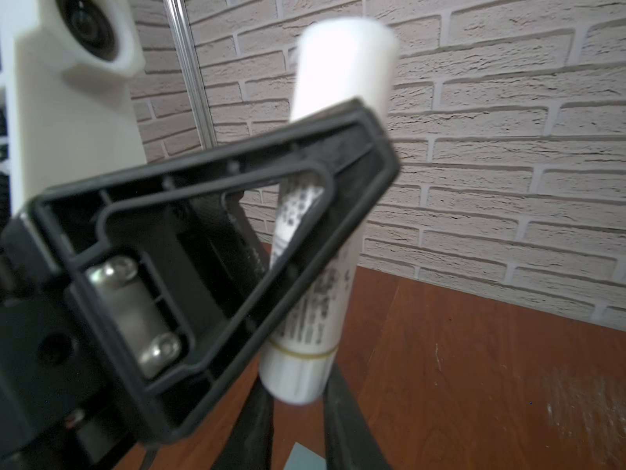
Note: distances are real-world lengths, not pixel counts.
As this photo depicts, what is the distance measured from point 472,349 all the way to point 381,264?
27.0 cm

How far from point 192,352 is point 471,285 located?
2.224 ft

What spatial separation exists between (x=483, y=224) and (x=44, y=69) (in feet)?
2.099

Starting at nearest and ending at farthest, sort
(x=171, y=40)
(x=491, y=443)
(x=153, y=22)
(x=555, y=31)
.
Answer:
(x=491, y=443)
(x=555, y=31)
(x=153, y=22)
(x=171, y=40)

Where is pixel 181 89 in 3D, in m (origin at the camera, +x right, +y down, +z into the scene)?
(-0.360, -0.372, 0.692)

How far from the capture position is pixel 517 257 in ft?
1.809

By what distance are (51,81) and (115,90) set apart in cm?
2.1

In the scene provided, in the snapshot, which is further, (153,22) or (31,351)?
(153,22)

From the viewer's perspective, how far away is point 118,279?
59mm

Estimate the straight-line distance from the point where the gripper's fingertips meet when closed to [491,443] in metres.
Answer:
0.417

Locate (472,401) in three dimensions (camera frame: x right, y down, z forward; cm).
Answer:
(23.4, 23.0, 41.1)

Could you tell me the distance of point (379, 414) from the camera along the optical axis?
403mm

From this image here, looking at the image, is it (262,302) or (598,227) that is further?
(598,227)

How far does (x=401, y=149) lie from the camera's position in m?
0.560

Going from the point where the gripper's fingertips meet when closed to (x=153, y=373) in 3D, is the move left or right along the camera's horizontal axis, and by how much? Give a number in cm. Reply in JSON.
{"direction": "left", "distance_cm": 3.0}

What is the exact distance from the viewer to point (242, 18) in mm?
581

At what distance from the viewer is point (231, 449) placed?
60mm

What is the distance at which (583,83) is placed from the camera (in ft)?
1.330

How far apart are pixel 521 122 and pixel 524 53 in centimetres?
9.5

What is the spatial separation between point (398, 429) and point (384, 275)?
1.076ft

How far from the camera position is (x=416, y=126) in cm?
52.8

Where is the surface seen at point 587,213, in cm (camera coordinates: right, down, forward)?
(45.9, -3.5, 47.2)

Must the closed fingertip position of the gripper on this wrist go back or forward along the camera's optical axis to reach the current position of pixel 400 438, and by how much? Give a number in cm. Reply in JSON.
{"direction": "forward", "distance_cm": 28.1}

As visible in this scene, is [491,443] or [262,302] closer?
[262,302]

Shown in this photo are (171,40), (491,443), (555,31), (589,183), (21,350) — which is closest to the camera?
(21,350)

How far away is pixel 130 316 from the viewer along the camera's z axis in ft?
0.199

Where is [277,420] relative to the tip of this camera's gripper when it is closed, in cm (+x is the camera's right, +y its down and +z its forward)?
(-4.8, 21.5, 30.9)
